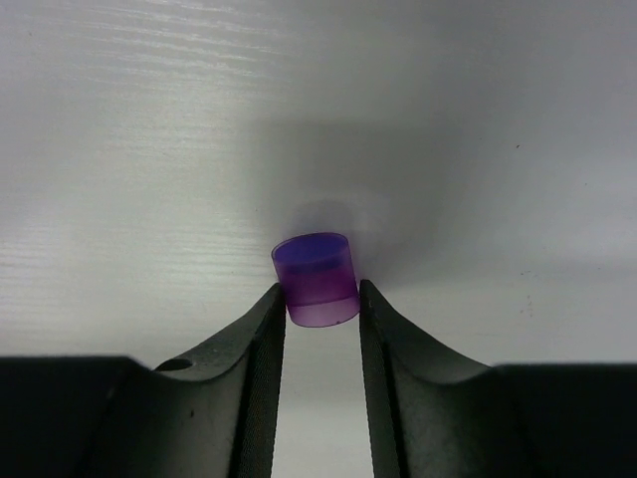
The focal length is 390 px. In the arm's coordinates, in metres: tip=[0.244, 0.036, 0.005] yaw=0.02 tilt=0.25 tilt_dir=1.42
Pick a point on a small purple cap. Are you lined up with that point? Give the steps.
Small purple cap: pixel (313, 263)
Where the gripper would land: (319, 289)
Gap right in the image: about -0.002 m
Gap up in the image: about 0.020 m
Image right, in the arm's axes = (cos(yaw), sin(yaw)) = (cos(0.02), sin(0.02)) = (1.000, 0.020)
Image up, in the arm's axes = (-sin(yaw), cos(yaw)) = (-0.020, 1.000)
Move = gap right * image right + gap up * image up = -0.002 * (1.000, 0.020) + 0.020 * (-0.020, 1.000) = (-0.002, 0.020) m
New position = tip + move = (0.244, 0.036) + (-0.002, 0.020) = (0.242, 0.056) m
Length of the move = sqrt((-0.002)^2 + 0.020^2) = 0.02010 m
Lined up (within 0.02 m)? 0.02010 >= 0.02, so no
